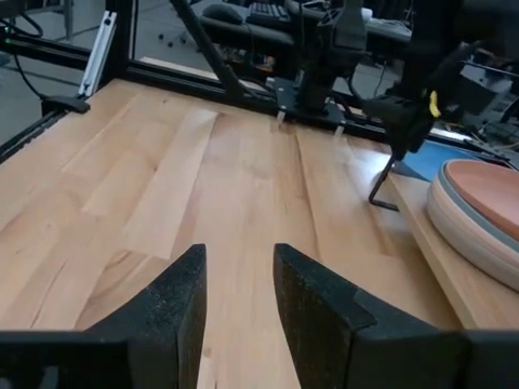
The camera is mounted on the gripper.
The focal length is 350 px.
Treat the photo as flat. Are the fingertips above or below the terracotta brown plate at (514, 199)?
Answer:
below
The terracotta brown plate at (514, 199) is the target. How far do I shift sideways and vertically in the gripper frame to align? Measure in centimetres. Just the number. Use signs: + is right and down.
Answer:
(26.8, 6.0)
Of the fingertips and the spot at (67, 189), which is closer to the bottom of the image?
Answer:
the fingertips
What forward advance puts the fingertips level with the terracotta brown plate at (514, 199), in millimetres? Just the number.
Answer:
205
